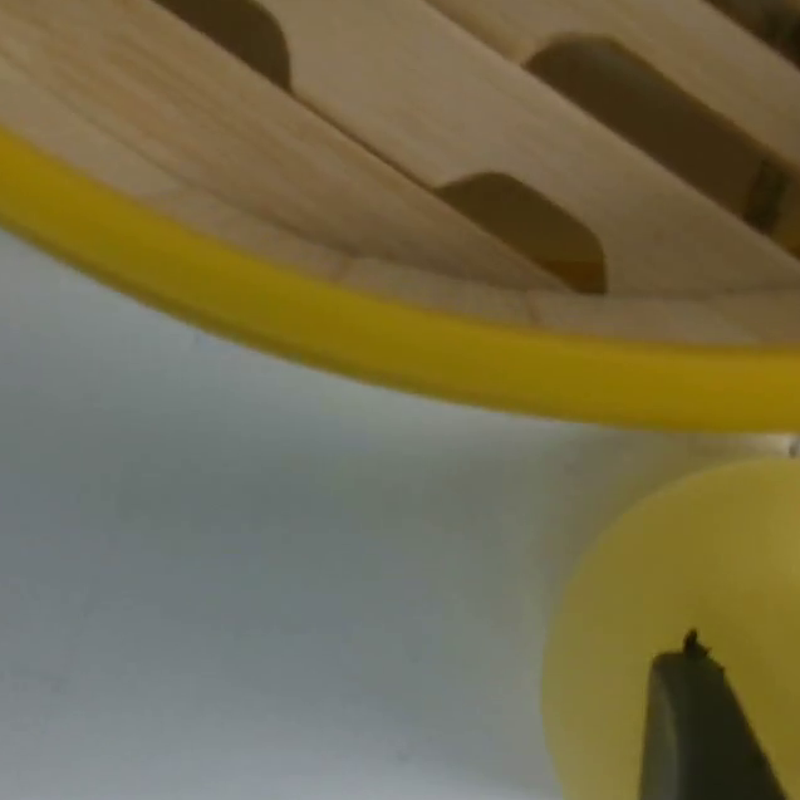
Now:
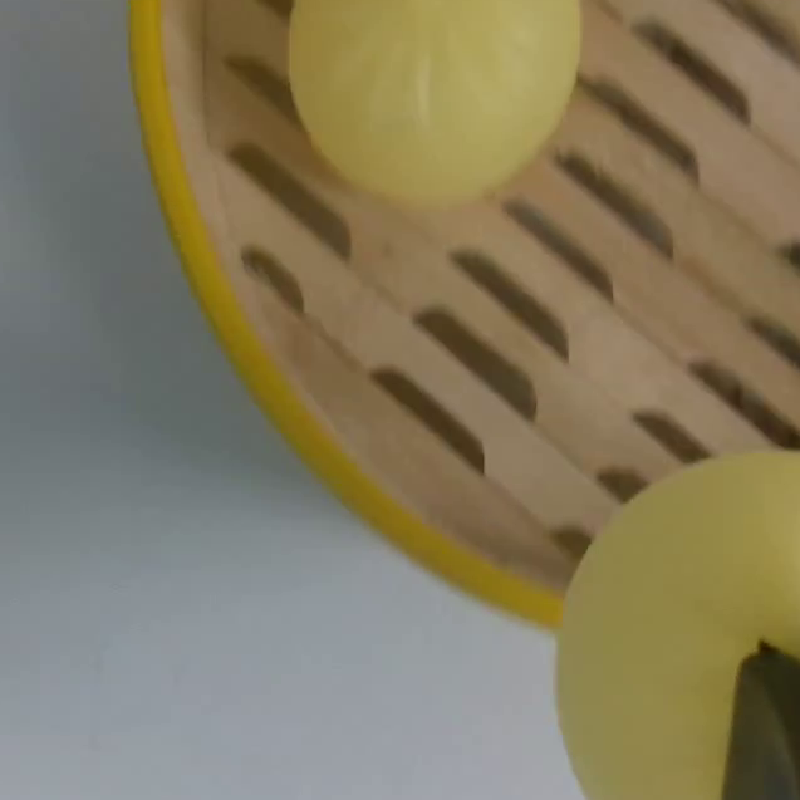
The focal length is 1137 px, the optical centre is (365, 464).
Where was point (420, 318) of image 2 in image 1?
out of view
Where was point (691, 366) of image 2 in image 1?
out of view
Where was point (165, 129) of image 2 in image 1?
out of view
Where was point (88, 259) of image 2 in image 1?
out of view
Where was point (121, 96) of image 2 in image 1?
out of view
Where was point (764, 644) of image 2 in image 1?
on the gripper
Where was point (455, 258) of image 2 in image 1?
out of view
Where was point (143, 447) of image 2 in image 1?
out of view
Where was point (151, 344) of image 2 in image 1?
out of view
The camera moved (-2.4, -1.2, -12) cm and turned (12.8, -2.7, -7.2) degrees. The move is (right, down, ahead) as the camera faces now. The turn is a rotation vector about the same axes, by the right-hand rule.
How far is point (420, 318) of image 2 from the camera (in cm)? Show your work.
Same point in image 1: out of view, so can't triangulate
Estimated depth ≈ 23.9 cm
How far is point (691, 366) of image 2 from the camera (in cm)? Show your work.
Same point in image 1: out of view, so can't triangulate
Estimated depth ≈ 23.1 cm
